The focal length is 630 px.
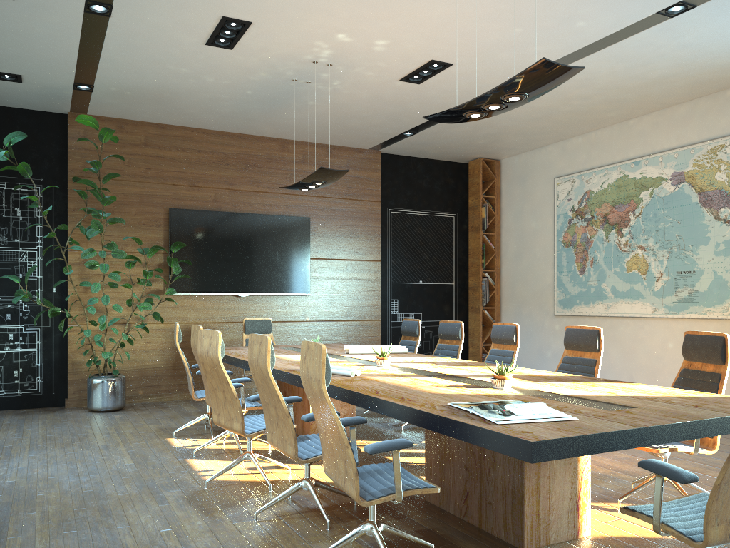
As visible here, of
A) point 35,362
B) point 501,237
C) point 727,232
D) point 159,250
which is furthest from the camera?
point 501,237

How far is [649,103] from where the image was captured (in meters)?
7.62

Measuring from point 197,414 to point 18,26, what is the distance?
433cm

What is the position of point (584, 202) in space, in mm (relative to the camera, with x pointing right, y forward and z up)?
(3112, 8937, 1427)

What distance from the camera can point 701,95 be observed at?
730 cm

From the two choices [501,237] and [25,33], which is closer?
[25,33]

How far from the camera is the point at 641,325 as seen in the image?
811 centimetres

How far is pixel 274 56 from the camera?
20.2 ft

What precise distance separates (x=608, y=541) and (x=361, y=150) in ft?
24.5

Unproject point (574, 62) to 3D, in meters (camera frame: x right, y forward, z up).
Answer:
(2.10, 6.31, 2.40)

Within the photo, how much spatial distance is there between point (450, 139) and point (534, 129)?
1.22m

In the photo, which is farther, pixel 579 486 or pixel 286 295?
pixel 286 295

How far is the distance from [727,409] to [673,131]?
18.7 ft

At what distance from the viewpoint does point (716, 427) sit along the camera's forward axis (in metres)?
2.83

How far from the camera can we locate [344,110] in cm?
790

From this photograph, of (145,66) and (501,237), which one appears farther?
(501,237)

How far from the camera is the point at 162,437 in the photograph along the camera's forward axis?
6187 mm

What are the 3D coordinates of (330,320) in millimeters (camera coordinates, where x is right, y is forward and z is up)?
(-525, 9584, -266)

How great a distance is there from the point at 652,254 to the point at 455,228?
3.55 meters

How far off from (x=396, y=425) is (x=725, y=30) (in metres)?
4.82

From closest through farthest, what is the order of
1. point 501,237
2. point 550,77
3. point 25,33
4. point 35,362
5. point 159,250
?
point 550,77 → point 25,33 → point 35,362 → point 159,250 → point 501,237

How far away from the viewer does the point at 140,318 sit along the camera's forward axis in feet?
27.4

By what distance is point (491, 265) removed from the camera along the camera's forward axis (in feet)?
34.8
